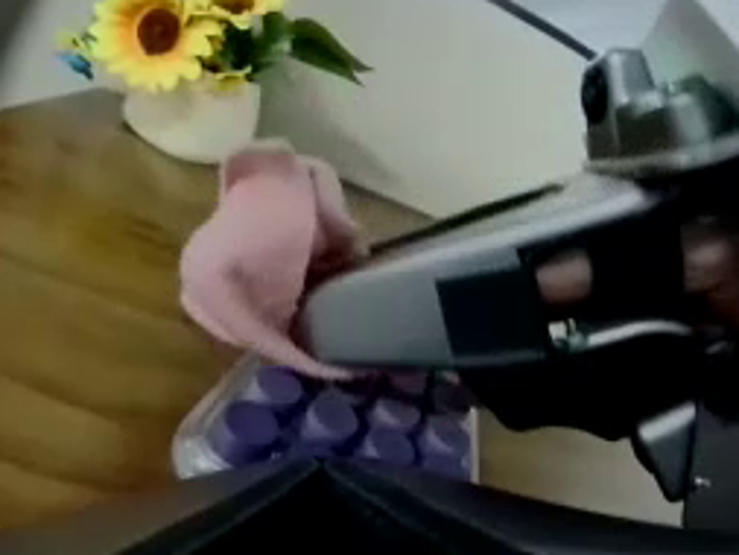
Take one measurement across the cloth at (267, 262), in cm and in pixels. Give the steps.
Real size ≈ 6.2 cm
Edge pixels: (263, 361), (273, 145)
Apparent size = √((273 − 263)² + (361 − 145)²) = 216 px
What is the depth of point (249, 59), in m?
0.367
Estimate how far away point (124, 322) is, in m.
0.173
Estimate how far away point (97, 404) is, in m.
0.134
